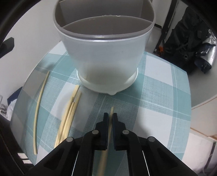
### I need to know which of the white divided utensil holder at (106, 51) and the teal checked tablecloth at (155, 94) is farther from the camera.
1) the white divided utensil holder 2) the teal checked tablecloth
2) the teal checked tablecloth

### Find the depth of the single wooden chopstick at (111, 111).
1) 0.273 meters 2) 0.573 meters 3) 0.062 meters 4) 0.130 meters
4) 0.130 meters

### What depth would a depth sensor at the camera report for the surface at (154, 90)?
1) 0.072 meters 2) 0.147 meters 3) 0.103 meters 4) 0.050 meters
2) 0.147 meters

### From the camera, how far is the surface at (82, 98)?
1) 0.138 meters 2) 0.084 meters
1) 0.138 meters

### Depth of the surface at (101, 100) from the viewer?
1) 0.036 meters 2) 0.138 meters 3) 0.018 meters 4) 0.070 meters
2) 0.138 meters

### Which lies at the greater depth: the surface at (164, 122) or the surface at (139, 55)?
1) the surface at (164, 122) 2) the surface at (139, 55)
1) the surface at (164, 122)

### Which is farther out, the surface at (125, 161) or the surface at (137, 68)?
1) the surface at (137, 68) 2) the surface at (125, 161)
1) the surface at (137, 68)

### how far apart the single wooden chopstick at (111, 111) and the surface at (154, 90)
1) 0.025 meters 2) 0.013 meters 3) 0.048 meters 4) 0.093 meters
4) 0.093 meters

